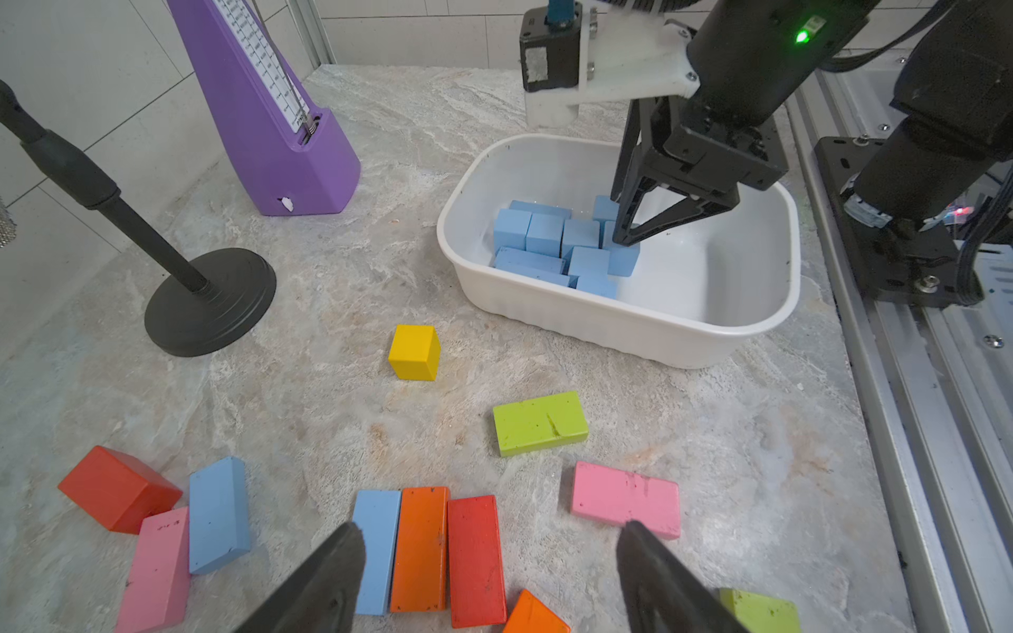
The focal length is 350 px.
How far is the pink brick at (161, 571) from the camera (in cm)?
20.8
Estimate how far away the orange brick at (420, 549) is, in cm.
20.2
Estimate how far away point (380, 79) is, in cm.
55.4
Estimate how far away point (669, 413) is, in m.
0.24
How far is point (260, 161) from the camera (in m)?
0.35
